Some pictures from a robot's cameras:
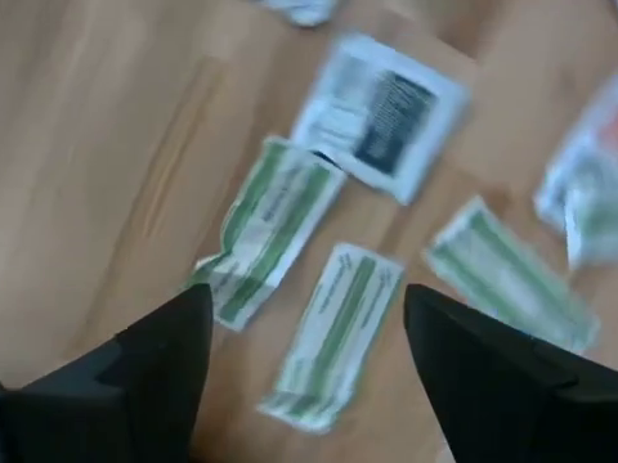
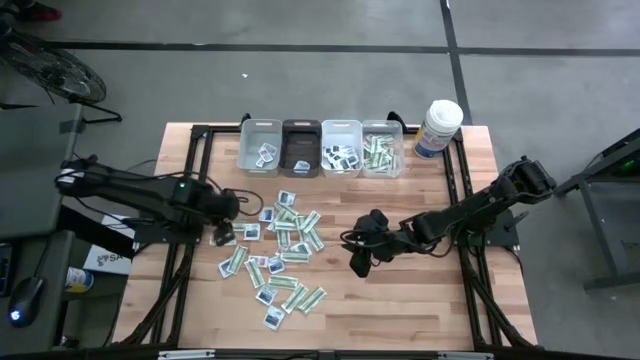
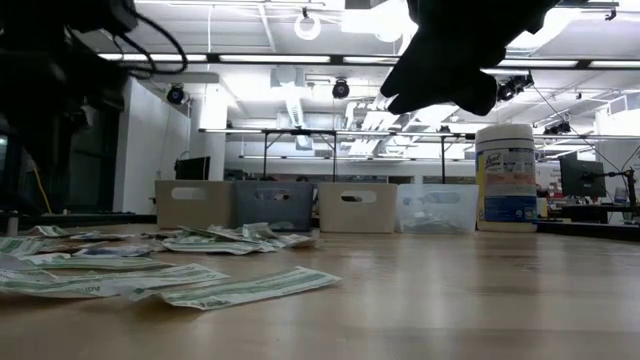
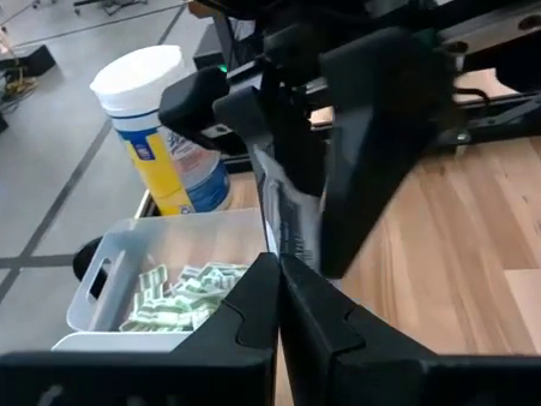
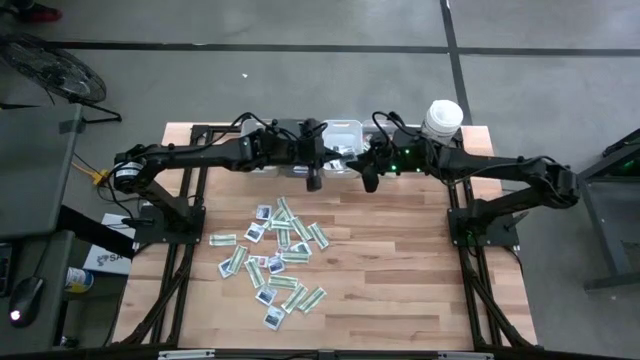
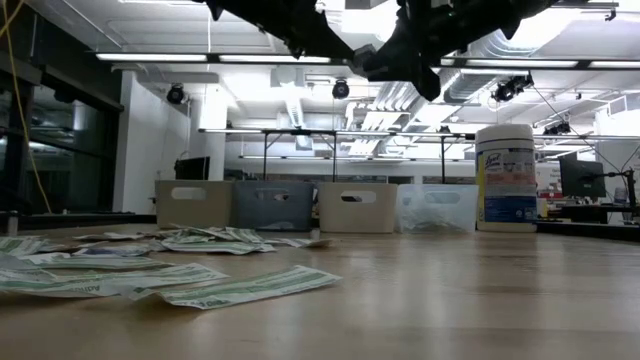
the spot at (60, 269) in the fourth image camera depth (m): 1.75
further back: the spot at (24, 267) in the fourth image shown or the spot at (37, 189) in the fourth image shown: spot at (37, 189) in the fourth image shown
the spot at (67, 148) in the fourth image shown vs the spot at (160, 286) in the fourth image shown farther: spot at (67, 148) in the fourth image shown
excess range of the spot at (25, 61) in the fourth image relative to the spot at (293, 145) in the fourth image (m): 3.49
